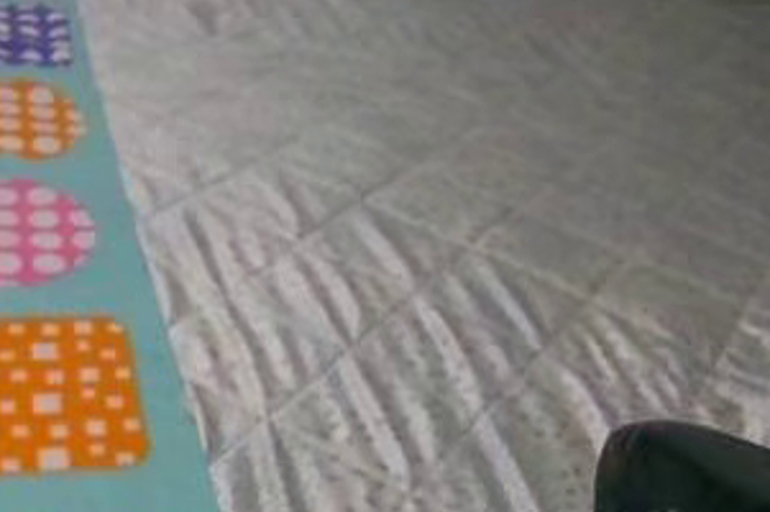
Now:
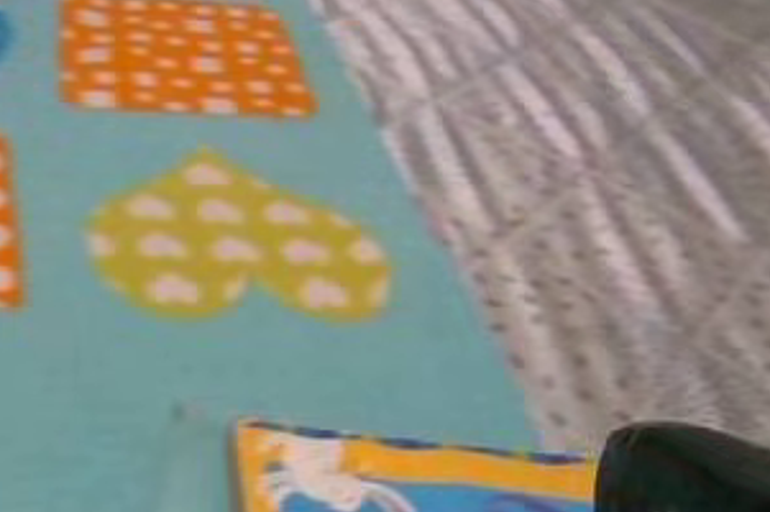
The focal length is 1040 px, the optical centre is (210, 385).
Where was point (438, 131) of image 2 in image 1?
[270, 459]
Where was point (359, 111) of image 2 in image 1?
[192, 445]
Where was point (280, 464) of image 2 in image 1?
out of view
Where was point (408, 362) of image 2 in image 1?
out of view
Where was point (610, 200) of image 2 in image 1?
out of view
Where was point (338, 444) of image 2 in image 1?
out of view
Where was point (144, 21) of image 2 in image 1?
out of view
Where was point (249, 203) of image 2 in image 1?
out of view
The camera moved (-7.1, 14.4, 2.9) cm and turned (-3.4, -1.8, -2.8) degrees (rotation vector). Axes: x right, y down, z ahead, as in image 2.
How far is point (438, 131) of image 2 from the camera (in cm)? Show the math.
Match in image 1: (270, 459)
Lens distortion: small
With the camera's turn undone = (270, 459) rotated by (3.4, 1.8, 2.8) degrees = (300, 401)
Disparity in y = 401 − 131 = 270 px
Pixels from centre = 401 − 385 = 16 px
Depth = (focal length × move down − pixels from centre × move ahead) ÷ disparity = (1040 × 14.4 − 16 × 2.9) ÷ 270 = (14976 − 46.4) ÷ 270 = 14929.6 ÷ 270 = 55.3 cm
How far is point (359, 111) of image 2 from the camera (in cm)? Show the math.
Match in image 1: (192, 445)
Lens distortion: small
With the camera's turn undone = (192, 445) rotated by (3.4, 1.8, 2.8) degrees = (223, 383)
Disparity in y = 383 − 111 = 272 px
Pixels from centre = 383 − 385 = -2 px
Depth = (focal length × move down − pixels from centre × move ahead) ÷ disparity = (1040 × 14.4 − (-2) × 2.9) ÷ 272 = (14976 − (-5.8)) ÷ 272 = 14981.8 ÷ 272 = 55.1 cm
